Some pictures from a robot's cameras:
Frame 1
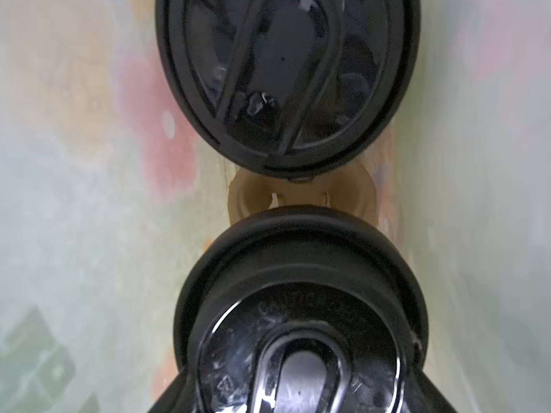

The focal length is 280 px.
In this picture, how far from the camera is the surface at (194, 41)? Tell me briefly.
0.079 m, roughly.
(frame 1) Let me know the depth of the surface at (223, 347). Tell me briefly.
0.077 m or so.
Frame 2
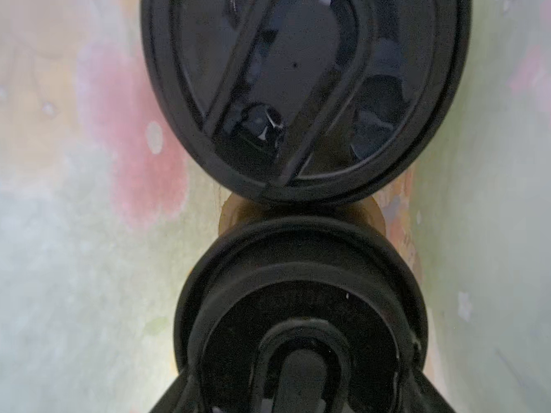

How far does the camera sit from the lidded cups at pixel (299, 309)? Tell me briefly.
0.073 m from the camera.
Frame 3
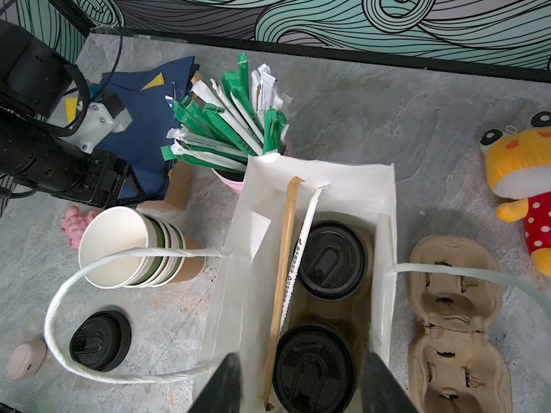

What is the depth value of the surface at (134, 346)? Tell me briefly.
Depth: 0.480 m.
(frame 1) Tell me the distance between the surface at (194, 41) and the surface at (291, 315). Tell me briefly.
My estimate is 0.075 m.
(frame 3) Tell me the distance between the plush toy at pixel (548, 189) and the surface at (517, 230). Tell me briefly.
Close to 0.075 m.
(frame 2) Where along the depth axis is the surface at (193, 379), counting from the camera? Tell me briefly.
Estimated at 0.079 m.
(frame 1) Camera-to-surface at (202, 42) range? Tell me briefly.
0.079 m from the camera.
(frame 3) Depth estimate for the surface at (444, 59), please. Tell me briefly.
The camera is 0.500 m from the surface at (444, 59).
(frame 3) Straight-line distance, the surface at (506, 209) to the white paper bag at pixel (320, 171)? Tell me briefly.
My estimate is 0.323 m.
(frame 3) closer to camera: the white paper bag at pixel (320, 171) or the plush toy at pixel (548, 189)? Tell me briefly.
The white paper bag, by the look of it.
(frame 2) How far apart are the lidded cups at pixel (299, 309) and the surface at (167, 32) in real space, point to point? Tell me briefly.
Straight line: 0.071 m.
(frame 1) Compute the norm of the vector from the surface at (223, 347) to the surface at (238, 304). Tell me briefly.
Best guess: 0.013 m.
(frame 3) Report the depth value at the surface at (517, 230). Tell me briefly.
About 0.384 m from the camera.
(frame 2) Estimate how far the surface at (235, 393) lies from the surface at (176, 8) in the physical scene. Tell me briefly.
I get 0.095 m.
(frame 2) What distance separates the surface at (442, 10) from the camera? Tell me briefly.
The camera is 0.061 m from the surface at (442, 10).
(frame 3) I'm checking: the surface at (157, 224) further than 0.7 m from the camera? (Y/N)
N
